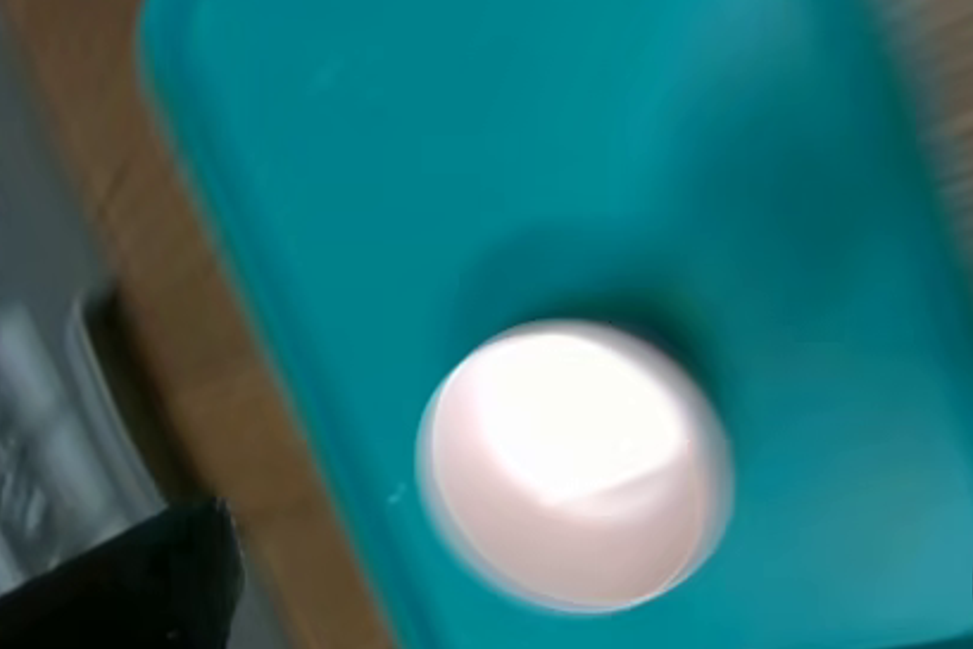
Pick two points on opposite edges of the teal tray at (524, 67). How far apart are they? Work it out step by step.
True size ~ 30.9 cm
Edge pixels: (292, 398), (926, 157)
Size in pixels = sqrt((926 - 292)**2 + (398 - 157)**2) = 678 px
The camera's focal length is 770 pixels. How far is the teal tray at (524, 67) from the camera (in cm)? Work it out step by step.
Depth = focal length * true size / size in pixels = 770 * 30.9 / 678 = 35.1 cm
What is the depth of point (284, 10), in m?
0.346
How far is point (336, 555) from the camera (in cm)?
40.6
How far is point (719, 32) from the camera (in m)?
0.303
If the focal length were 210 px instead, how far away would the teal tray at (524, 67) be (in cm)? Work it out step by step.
Depth = focal length * true size / size in pixels = 210 * 30.9 / 678 = 9.6 cm
